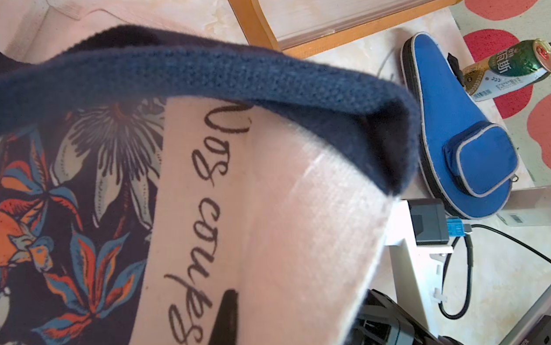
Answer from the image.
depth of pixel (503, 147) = 50.9 centimeters
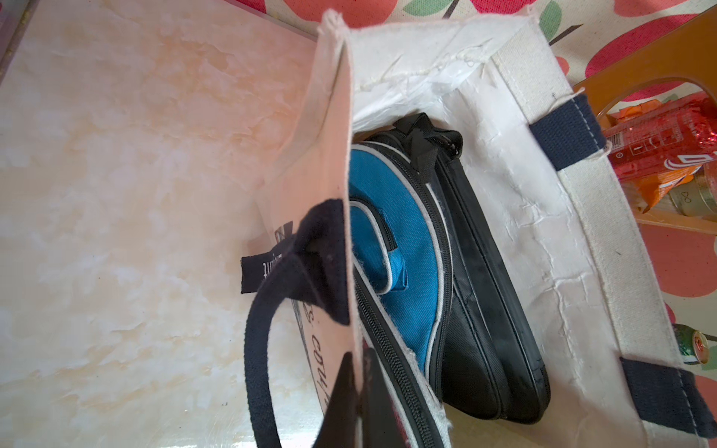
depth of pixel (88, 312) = 24.2 centimeters
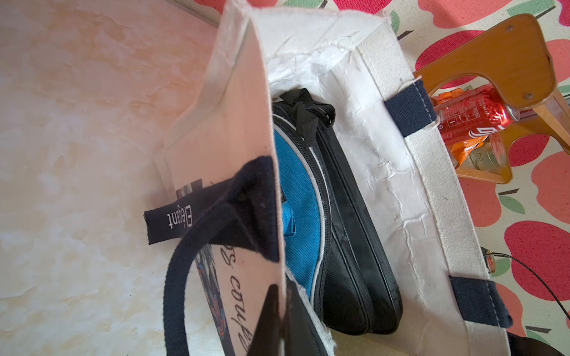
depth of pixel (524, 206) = 63.4 centimeters
